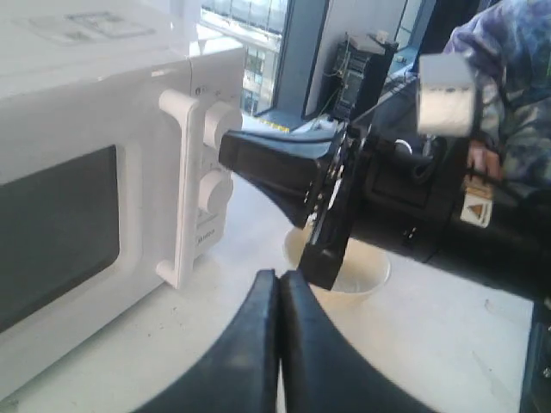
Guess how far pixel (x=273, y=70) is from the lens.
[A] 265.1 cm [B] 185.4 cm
[A] 265.1 cm
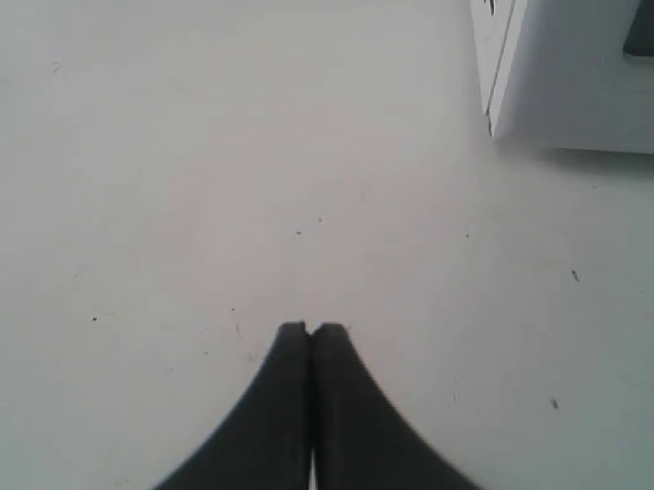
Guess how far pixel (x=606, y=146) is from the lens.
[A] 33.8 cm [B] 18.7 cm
[A] 33.8 cm
